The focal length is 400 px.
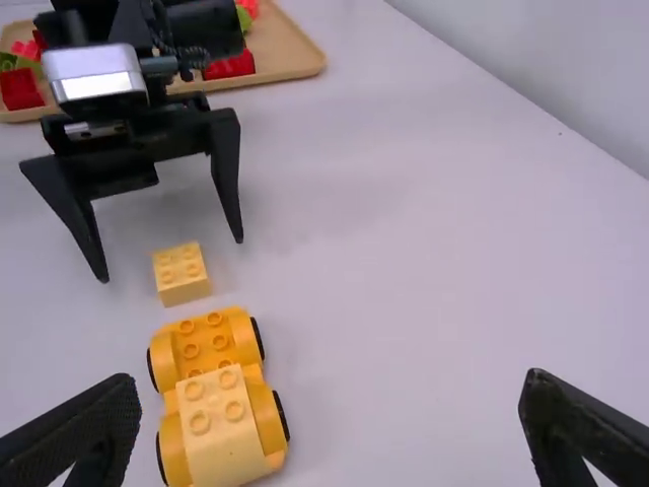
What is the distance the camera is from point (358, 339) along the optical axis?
0.833 feet

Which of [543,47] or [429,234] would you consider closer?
[429,234]

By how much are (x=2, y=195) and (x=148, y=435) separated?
0.847 feet

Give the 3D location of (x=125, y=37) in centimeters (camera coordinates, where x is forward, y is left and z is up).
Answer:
(19.6, 10.0, 10.5)

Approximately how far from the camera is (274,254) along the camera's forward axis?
0.979 feet

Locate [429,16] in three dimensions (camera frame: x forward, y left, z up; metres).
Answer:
(0.653, -0.172, 0.383)

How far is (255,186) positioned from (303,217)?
0.058 metres

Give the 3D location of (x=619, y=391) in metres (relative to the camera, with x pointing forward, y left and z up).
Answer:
(0.237, -0.177, -0.086)

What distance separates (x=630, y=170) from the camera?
0.391m

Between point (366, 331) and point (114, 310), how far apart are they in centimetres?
16.7

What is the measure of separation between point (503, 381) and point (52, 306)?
292 mm

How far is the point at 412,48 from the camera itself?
0.569 m

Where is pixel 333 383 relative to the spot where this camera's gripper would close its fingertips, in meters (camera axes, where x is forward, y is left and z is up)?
(0.139, -0.004, -0.045)

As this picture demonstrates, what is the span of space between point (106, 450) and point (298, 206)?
0.868 ft

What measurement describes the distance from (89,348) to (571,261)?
34.5 cm

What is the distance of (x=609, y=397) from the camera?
0.234 metres

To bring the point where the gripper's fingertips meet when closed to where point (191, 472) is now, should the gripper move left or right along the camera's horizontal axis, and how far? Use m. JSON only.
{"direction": "left", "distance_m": 0.060}

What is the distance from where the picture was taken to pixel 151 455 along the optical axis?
20.5 centimetres

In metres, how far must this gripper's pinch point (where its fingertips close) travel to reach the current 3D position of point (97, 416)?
0.049

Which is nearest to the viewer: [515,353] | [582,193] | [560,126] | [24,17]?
[515,353]

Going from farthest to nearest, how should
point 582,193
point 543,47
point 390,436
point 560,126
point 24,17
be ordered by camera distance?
point 24,17 → point 543,47 → point 560,126 → point 582,193 → point 390,436

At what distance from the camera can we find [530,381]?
0.295ft

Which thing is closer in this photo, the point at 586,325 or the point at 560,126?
the point at 586,325

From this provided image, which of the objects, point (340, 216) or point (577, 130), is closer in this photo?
point (340, 216)

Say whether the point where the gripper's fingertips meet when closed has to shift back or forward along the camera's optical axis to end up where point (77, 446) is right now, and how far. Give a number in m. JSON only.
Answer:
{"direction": "back", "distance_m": 0.022}

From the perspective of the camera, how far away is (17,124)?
401 mm

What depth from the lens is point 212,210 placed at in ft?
1.077
